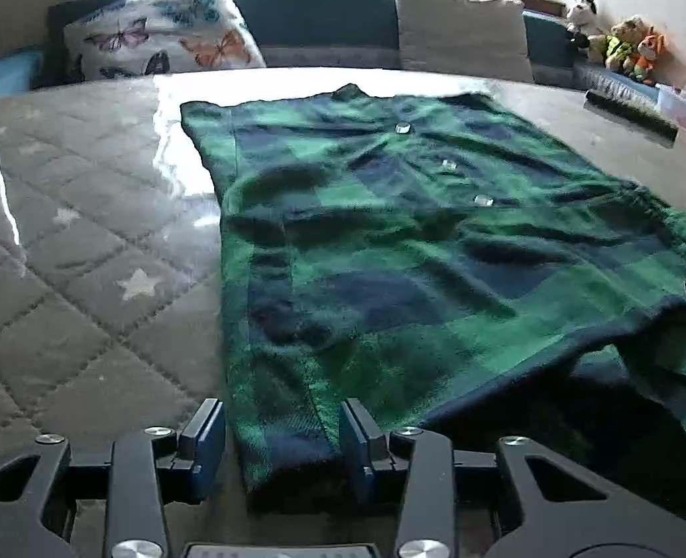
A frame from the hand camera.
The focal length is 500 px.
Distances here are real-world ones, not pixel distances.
the point at <652, 272> ↔ the point at <136, 327> distance:
30.9 cm.
the point at <305, 321> distance from viewpoint:
20.1 cm.
viewer distance to the point at <130, 249>:
25.8 cm.
the point at <348, 229> camera depth:
26.2 cm.
